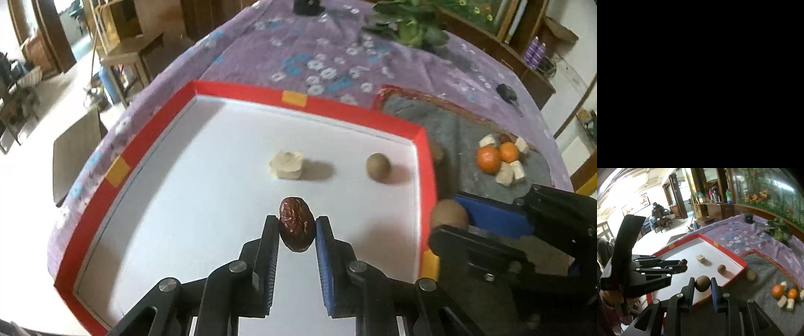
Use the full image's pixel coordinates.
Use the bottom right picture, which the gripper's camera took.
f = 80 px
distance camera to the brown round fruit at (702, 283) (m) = 0.112
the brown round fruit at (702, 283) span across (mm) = 23
